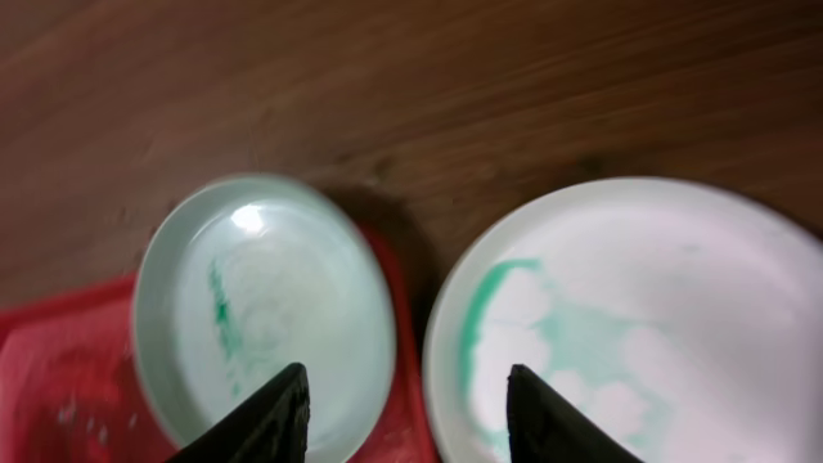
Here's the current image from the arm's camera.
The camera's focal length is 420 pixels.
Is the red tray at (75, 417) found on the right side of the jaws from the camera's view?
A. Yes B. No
B
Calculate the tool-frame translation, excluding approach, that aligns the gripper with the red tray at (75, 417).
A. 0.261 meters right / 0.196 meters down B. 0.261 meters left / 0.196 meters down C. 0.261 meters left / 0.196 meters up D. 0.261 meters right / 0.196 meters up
B
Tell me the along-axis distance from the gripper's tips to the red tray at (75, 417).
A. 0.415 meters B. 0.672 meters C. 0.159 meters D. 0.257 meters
C
